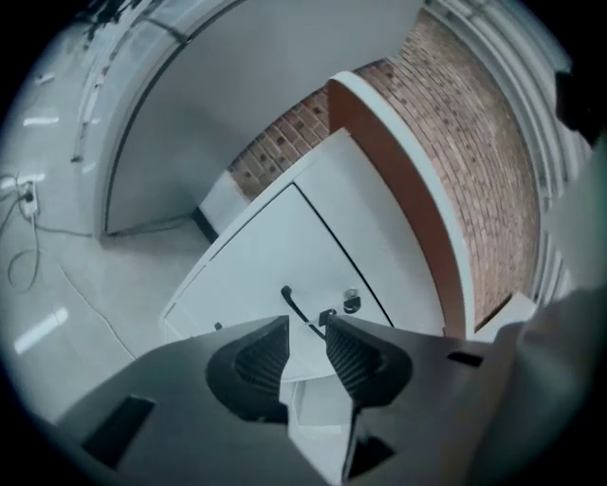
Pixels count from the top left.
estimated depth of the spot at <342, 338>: 8.3 cm.
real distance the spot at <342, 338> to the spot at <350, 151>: 16.9 cm.
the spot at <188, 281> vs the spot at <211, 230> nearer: The spot at <188, 281>.
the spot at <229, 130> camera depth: 40.0 cm.
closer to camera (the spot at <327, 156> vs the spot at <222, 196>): The spot at <327, 156>.
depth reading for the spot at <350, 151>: 13.2 cm.
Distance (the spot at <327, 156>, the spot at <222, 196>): 74.0 cm.
